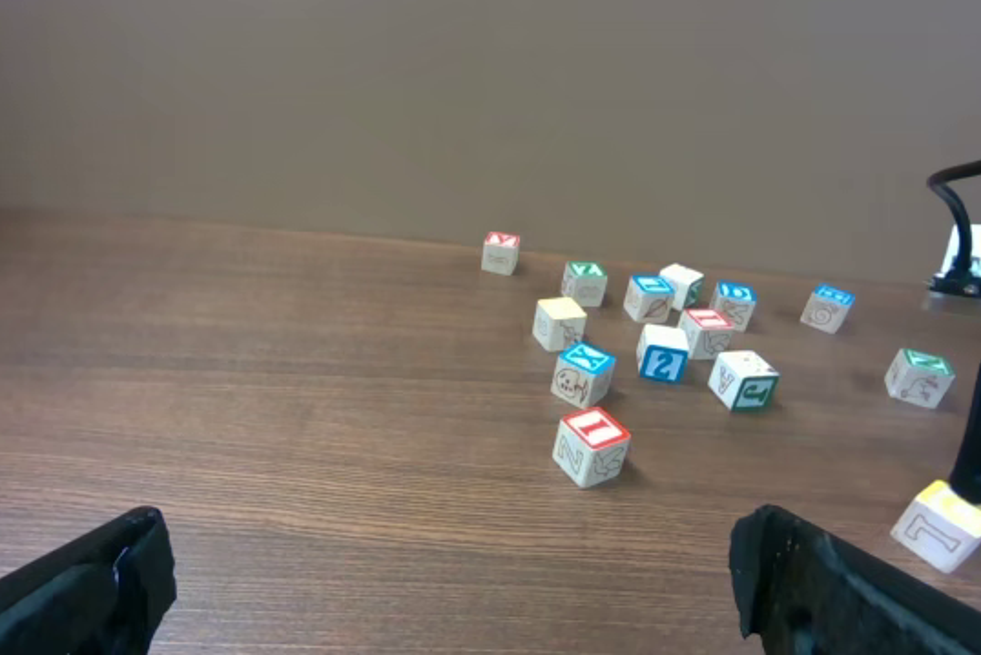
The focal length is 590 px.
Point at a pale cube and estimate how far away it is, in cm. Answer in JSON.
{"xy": [945, 526], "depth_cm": 30.7}
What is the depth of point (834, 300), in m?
0.518
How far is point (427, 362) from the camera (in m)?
0.432
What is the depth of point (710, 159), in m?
0.576
